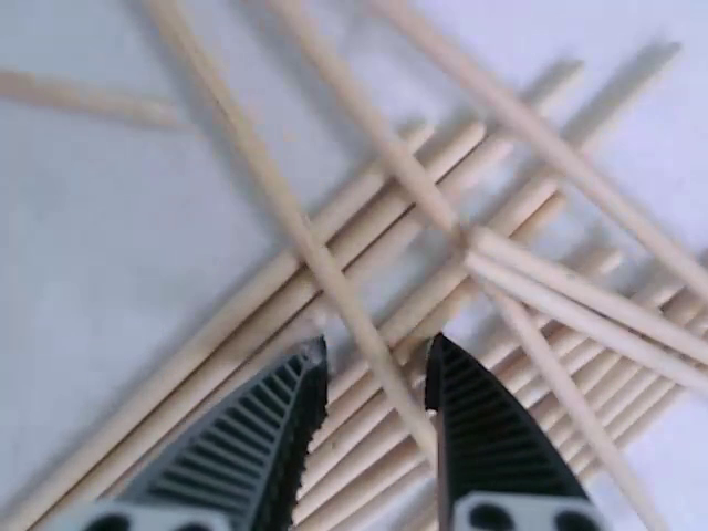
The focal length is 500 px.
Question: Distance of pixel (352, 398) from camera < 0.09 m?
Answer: No.

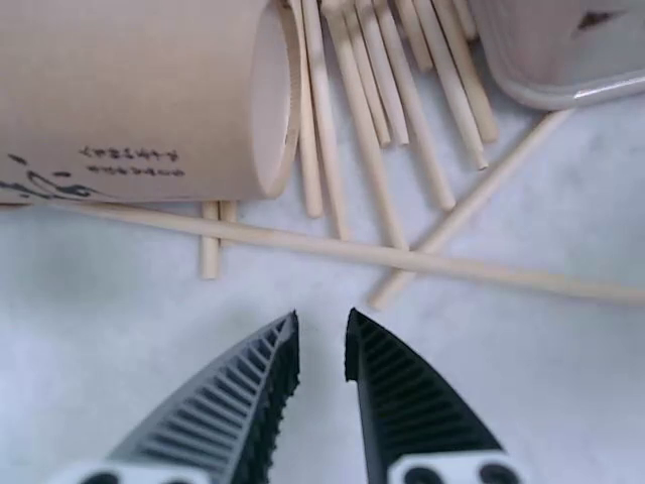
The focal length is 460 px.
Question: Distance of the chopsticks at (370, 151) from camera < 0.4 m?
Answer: Yes.

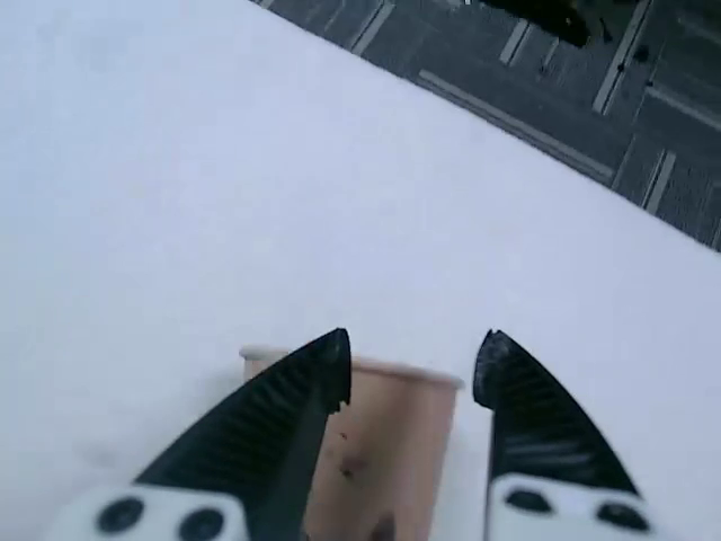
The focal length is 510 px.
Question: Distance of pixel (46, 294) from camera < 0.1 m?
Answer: No.

